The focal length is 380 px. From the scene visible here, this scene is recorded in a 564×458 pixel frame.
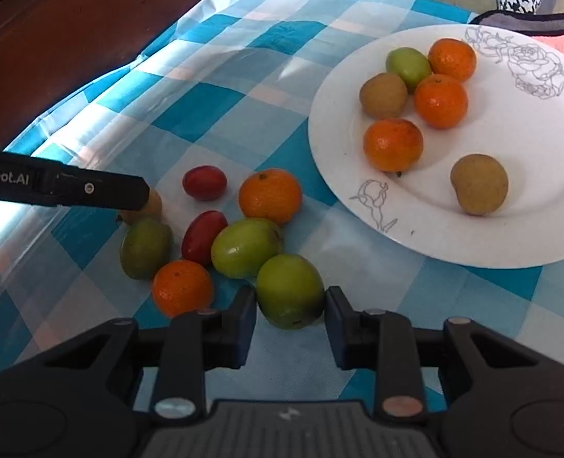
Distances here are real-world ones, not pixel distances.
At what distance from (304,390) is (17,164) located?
194mm

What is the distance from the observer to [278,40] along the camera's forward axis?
1.031 feet

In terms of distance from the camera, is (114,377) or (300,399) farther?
(300,399)

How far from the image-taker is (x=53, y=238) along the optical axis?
24.6 cm

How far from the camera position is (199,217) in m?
0.198

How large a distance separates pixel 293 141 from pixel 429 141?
84 mm

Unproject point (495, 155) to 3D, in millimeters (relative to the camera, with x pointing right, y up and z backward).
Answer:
(120, 40, -189)

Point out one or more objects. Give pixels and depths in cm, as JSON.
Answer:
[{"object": "red fruit", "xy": [204, 181], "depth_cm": 21.7}, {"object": "white plate", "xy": [552, 166], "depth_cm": 17.3}, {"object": "dark wooden board", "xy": [60, 11], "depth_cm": 27.8}, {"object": "green fruit", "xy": [290, 288], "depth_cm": 13.8}]

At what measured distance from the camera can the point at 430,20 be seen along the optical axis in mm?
291

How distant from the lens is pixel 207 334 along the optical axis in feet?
0.315

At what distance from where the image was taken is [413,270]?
0.561ft

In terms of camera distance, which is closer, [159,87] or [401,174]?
[401,174]

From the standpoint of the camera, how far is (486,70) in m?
0.225

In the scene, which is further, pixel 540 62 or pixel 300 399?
pixel 540 62

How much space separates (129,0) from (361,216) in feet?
1.122

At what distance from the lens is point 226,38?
345mm

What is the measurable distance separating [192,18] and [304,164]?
0.291 m

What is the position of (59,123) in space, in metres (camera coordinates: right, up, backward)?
(-0.227, 0.103, -0.335)
